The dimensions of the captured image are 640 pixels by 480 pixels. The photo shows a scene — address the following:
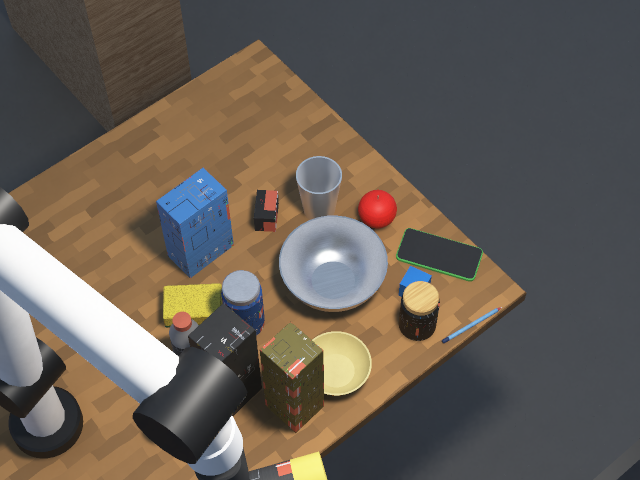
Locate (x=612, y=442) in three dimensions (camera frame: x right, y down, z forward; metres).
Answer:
(0.716, 0.496, 2.908)

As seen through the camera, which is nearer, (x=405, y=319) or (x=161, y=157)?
(x=405, y=319)

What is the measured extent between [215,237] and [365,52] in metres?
1.642

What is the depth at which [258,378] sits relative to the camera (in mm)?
1943

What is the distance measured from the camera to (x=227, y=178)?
2.211m

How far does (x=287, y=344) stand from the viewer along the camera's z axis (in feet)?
5.892

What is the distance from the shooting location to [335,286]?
2083mm

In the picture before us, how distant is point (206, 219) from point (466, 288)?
47.1 centimetres

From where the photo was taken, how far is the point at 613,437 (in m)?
2.915

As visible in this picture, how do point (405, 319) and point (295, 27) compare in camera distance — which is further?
point (295, 27)

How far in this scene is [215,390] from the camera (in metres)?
1.293

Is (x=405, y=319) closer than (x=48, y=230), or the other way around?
(x=405, y=319)

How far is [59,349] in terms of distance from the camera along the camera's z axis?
2025mm

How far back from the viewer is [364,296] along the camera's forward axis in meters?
2.047

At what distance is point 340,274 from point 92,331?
0.832 metres

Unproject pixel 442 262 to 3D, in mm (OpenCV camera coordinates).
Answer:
(217, 40, 2103)

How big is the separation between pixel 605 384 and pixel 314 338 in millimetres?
1248
